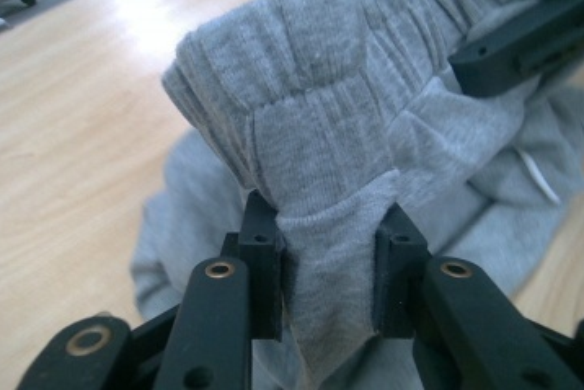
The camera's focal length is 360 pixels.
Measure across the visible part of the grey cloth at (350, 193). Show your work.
Physical span ≈ 19.6 cm
Edge pixels: (162, 193), (573, 193)
Span in pixels = 573 - 162 = 411 px
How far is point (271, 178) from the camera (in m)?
0.088
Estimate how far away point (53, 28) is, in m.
0.320
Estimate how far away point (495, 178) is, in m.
0.151
